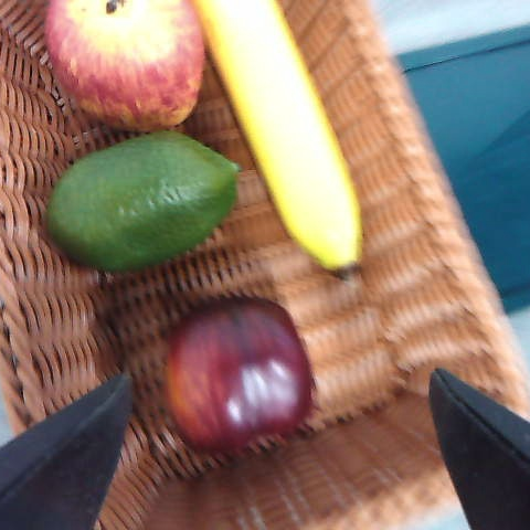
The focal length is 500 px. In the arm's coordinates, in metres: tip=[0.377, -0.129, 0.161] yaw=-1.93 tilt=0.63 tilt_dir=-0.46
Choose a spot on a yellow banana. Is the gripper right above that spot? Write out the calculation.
Yellow banana: at (260, 65)
Spot straight below the gripper: (271, 392)
Error right in the image ~ -0.005 m
Error up in the image ~ 0.145 m
Image right, in the arm's axes = (cos(yaw), sin(yaw)) = (cos(-1.93), sin(-1.93)) = (-0.352, -0.936)
Image up, in the arm's axes = (-sin(yaw), cos(yaw)) = (0.936, -0.352)
Move = error right * image right + error up * image up = -0.005 * (-0.352, -0.936) + 0.145 * (0.936, -0.352) = (0.137, -0.046) m
Target = tip + move = (0.377, -0.129) + (0.137, -0.046) = (0.514, -0.175) m
Distance to move = sqrt(0.137**2 + (-0.046)**2) = 0.145 m
Lined up (within 0.02 m)? 0.145 >= 0.02, so no
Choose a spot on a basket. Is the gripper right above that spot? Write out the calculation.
Basket: at (69, 325)
Spot straight below the gripper: (271, 392)
Error right in the image ~ -0.086 m
Error up in the image ~ 0.030 m
Image right, in the arm's axes = (cos(yaw), sin(yaw)) = (cos(-1.93), sin(-1.93)) = (-0.352, -0.936)
Image up, in the arm's axes = (-sin(yaw), cos(yaw)) = (0.936, -0.352)
Move = error right * image right + error up * image up = -0.086 * (-0.352, -0.936) + 0.030 * (0.936, -0.352) = (0.058, 0.070) m
Target = tip + move = (0.377, -0.129) + (0.058, 0.070) = (0.435, -0.059) m
Distance to move = sqrt(0.058**2 + 0.070**2) = 0.091 m
Lined up (within 0.02 m)? 0.091 >= 0.02, so no
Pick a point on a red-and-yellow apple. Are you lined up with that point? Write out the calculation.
Red-and-yellow apple: at (127, 57)
Spot straight below the gripper: (271, 392)
Error right in the image ~ -0.060 m
Error up in the image ~ 0.134 m
Image right, in the arm's axes = (cos(yaw), sin(yaw)) = (cos(-1.93), sin(-1.93)) = (-0.352, -0.936)
Image up, in the arm's axes = (-sin(yaw), cos(yaw)) = (0.936, -0.352)
Move = error right * image right + error up * image up = -0.060 * (-0.352, -0.936) + 0.134 * (0.936, -0.352) = (0.147, 0.009) m
Target = tip + move = (0.377, -0.129) + (0.147, 0.009) = (0.524, -0.120) m
Distance to move = sqrt(0.147**2 + 0.009**2) = 0.147 m
Lined up (within 0.02 m)? 0.147 >= 0.02, so no
